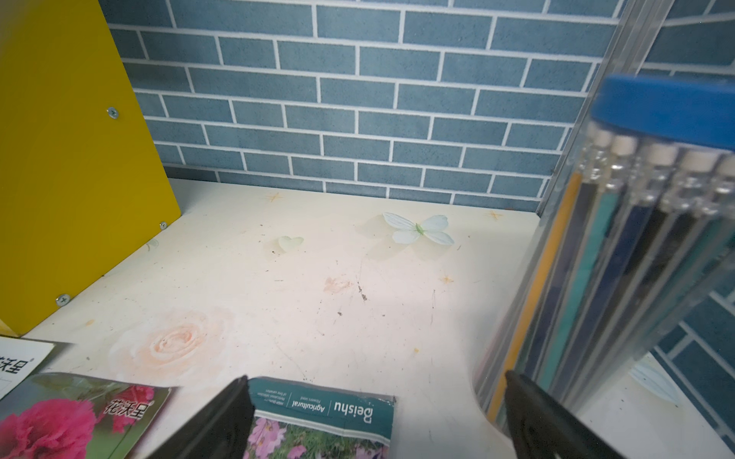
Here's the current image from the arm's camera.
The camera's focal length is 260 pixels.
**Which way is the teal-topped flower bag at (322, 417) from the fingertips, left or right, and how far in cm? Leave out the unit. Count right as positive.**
-3.6

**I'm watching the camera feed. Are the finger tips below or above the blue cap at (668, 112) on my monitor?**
below

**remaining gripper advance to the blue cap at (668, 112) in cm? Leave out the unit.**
2.8

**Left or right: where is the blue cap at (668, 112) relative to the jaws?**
right

